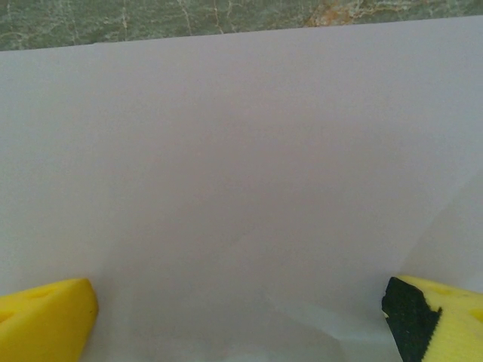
sideways alignment to the paper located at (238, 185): Left: 0.1 cm
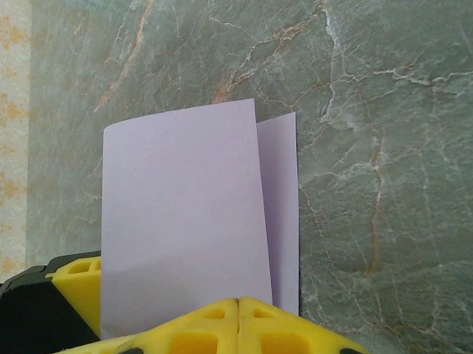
sideways alignment to the paper located at (276, 132): Right: 1.3 cm
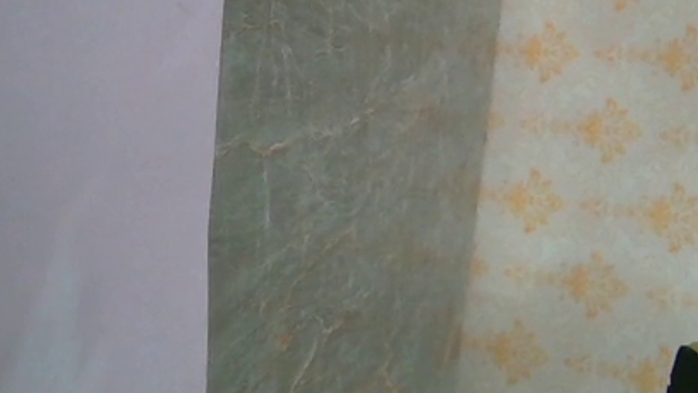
sideways alignment to the paper located at (71, 4): Left: 4.9 cm
